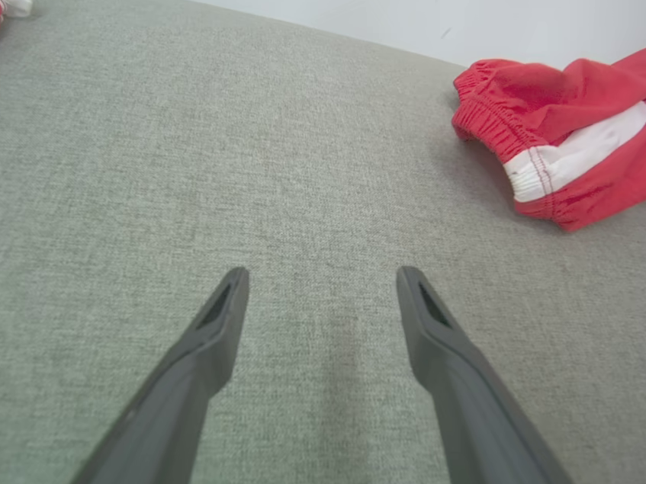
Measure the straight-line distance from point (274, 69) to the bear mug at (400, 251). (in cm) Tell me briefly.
I can't answer that: there isn't a bear mug in the photo.

